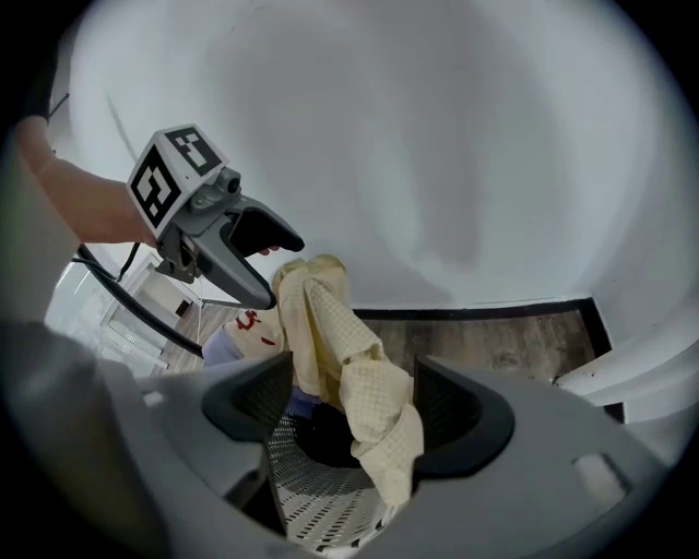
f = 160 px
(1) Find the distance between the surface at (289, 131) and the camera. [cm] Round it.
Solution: 22cm
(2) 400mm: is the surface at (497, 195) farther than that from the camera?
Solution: No
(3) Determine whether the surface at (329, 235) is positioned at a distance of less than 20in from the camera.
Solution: Yes
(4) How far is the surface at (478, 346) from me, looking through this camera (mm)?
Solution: 455mm
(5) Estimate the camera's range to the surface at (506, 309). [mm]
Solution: 435mm
